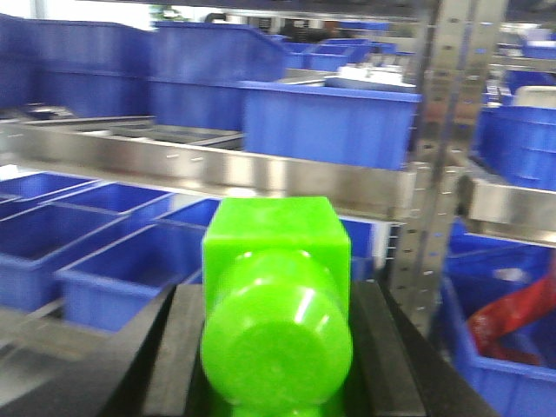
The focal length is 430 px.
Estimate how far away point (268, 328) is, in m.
0.08
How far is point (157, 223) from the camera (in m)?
1.57
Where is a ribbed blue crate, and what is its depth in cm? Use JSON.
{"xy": [317, 123], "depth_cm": 87.4}
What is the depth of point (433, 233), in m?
0.98
